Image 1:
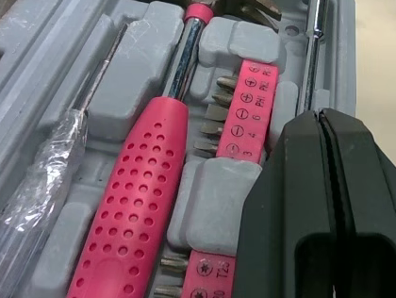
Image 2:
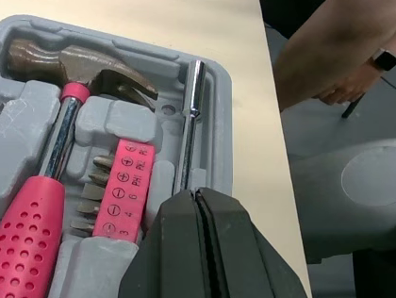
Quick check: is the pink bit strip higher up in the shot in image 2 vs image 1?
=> No
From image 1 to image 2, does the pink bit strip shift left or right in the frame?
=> Left
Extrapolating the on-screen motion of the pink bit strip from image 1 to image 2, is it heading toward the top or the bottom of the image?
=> The bottom
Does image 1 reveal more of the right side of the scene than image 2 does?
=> No
